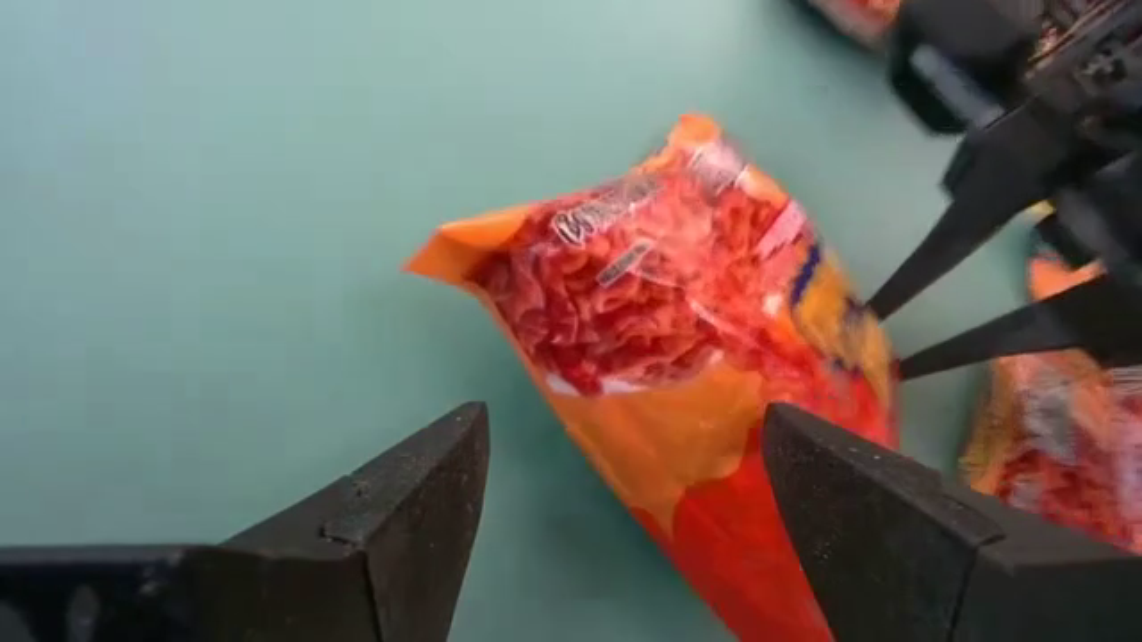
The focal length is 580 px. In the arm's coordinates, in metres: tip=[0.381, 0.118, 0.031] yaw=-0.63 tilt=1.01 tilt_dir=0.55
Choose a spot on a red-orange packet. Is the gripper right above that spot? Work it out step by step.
Red-orange packet: pixel (678, 339)
Going straight down, the gripper lands at: (618, 434)
Offset right in the picture ≈ 0.008 m
Offset up in the picture ≈ 0.018 m
Picture right, in the arm's axes = (cos(yaw), sin(yaw)) = (cos(-0.63), sin(-0.63)) = (0.808, -0.589)
Picture up, in the arm's axes = (-sin(yaw), cos(yaw)) = (0.589, 0.808)
Move = offset right * picture right + offset up * picture up = 0.008 * (0.808, -0.589) + 0.018 * (0.589, 0.808) = (0.017, 0.010) m
New position = tip + move = (0.381, 0.118) + (0.017, 0.010) = (0.398, 0.128) m
Distance to move = sqrt(0.017^2 + 0.010^2) = 0.01972 m
Lined up (within 0.02 m)? 0.01972 < 0.02, so yes
